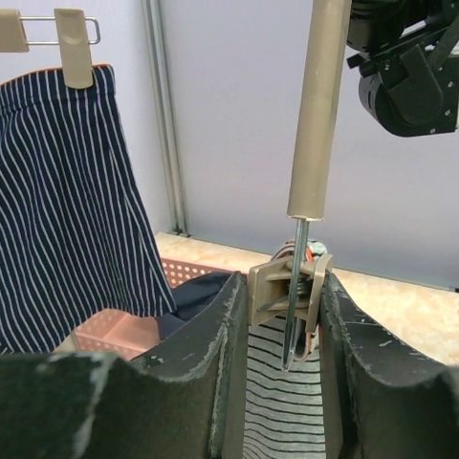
**Question:** Which side of the image, left or right, is farther from the wooden clip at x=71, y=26?
**Answer:** right

**Question:** If this photo were flipped vertically, which side would the wooden clip be on, left or right?
**Answer:** left

